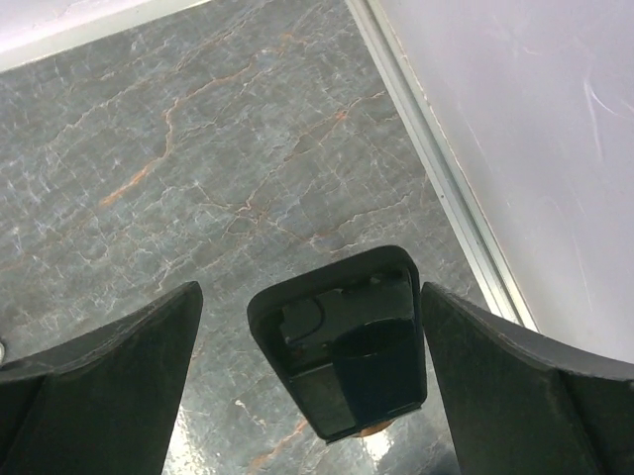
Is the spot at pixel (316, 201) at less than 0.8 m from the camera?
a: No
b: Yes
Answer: b
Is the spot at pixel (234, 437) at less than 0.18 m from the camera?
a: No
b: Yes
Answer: a
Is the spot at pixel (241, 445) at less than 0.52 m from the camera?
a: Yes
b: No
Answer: a
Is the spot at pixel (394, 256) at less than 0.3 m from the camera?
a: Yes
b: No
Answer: a
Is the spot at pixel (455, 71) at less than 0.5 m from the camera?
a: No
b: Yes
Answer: b
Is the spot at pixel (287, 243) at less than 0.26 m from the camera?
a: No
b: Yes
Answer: a
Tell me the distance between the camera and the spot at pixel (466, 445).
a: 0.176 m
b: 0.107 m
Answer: b
